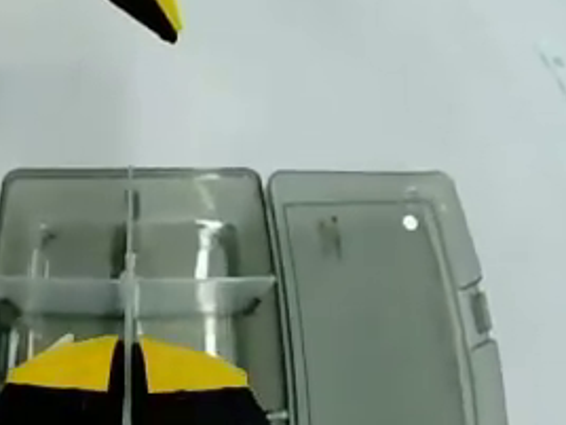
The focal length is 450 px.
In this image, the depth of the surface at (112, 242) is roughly 21.0 cm.
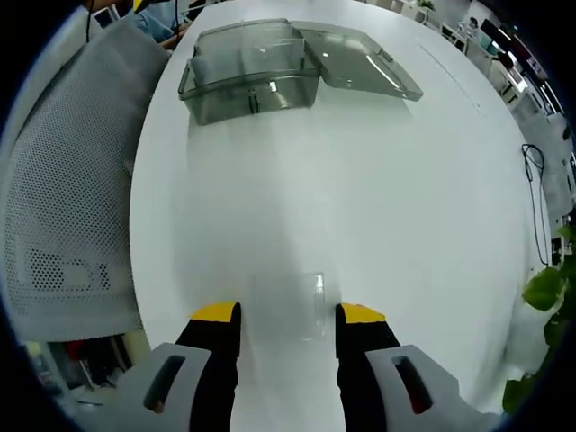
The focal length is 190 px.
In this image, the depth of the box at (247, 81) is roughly 10.9 cm.
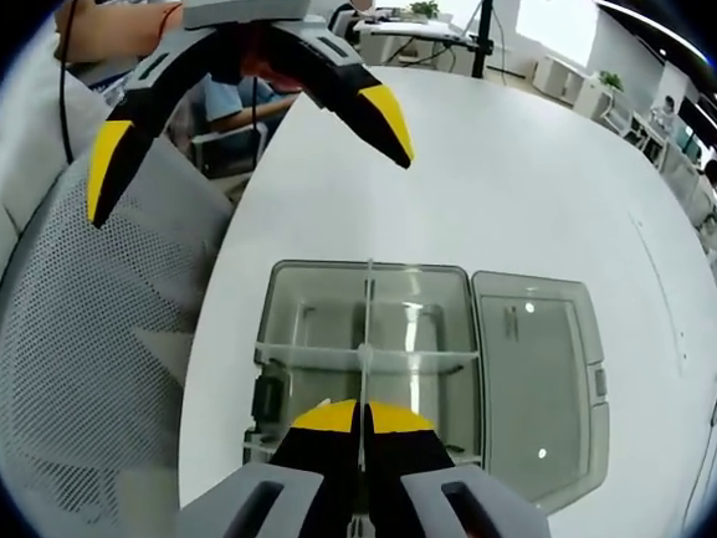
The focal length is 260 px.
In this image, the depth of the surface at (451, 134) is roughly 31.1 cm.
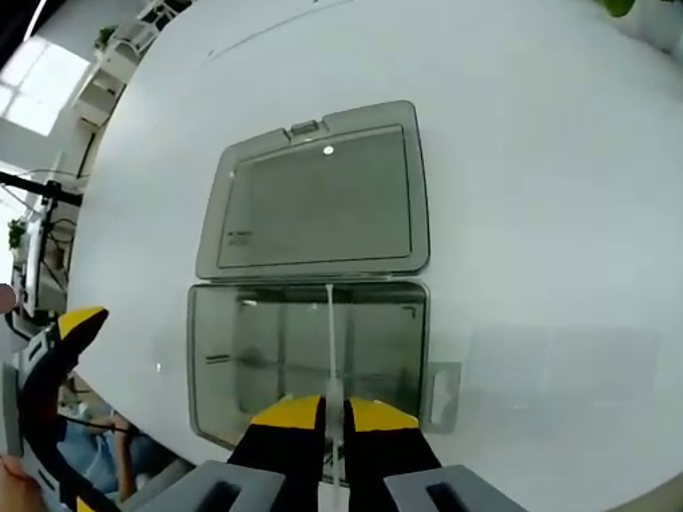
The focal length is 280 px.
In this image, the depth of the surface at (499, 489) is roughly 11.7 cm.
